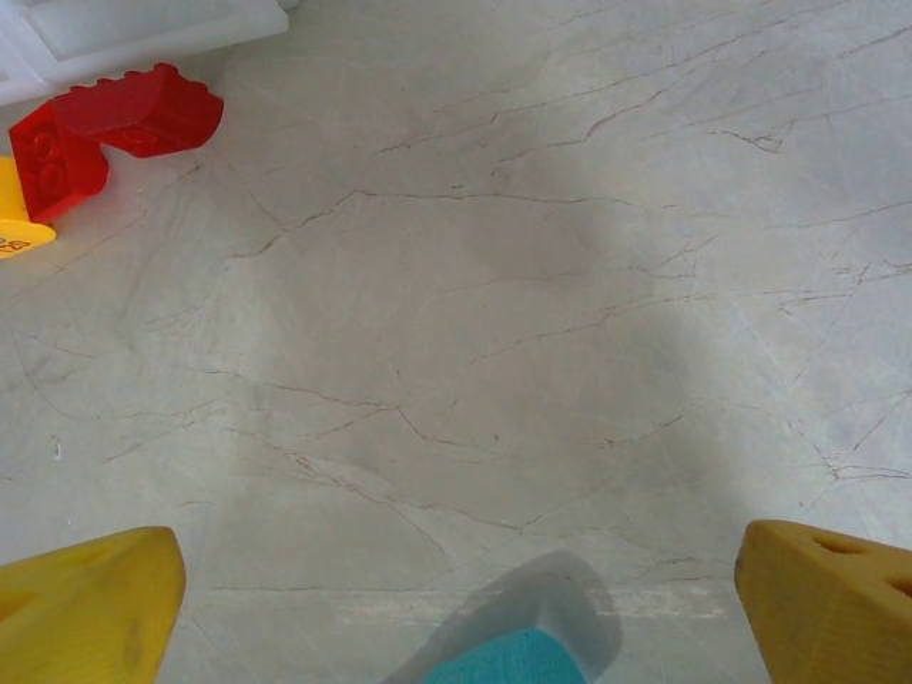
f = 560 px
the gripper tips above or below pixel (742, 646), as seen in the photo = above
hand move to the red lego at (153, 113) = 119 mm left, 57 mm up, 169 mm forward
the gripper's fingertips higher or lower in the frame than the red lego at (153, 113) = lower
